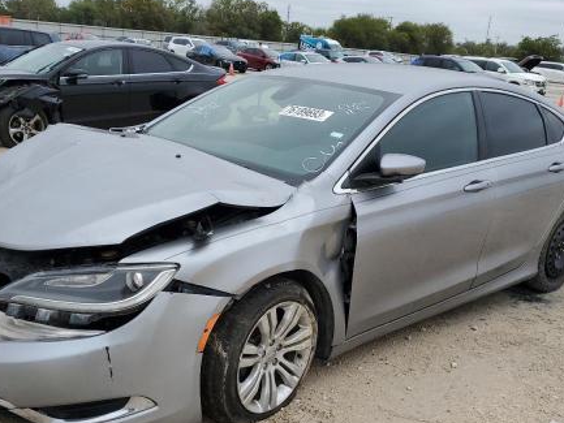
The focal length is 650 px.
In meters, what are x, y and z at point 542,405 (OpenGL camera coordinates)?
(1.41, -1.05, -3.47)

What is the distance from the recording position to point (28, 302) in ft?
8.04

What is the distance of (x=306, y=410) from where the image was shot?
10.5ft

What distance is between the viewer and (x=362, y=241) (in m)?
3.22

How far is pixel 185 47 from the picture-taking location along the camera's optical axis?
39.1 metres

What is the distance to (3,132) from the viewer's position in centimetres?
877

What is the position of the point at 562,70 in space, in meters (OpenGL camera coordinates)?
(18.23, 9.12, -43.17)

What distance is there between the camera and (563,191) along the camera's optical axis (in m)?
4.68

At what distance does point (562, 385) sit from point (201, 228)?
2.37 meters

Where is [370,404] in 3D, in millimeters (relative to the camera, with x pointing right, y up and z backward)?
(458, -996, -3317)

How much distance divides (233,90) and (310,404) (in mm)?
2093

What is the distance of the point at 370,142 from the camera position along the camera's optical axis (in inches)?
134

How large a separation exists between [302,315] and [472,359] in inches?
55.1

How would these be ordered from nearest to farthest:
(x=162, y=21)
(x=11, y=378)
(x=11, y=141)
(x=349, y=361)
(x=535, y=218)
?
(x=11, y=378) < (x=349, y=361) < (x=535, y=218) < (x=11, y=141) < (x=162, y=21)

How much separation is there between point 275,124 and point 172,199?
1.16 m

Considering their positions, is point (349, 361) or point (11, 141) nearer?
point (349, 361)

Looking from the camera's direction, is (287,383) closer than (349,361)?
Yes

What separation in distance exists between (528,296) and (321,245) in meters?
2.62

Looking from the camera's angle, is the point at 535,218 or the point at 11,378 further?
the point at 535,218

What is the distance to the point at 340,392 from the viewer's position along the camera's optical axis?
3395 mm

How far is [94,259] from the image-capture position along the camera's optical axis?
2.61 metres

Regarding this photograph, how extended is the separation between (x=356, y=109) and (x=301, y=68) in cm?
96

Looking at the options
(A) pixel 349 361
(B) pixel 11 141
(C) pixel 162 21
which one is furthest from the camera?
(C) pixel 162 21
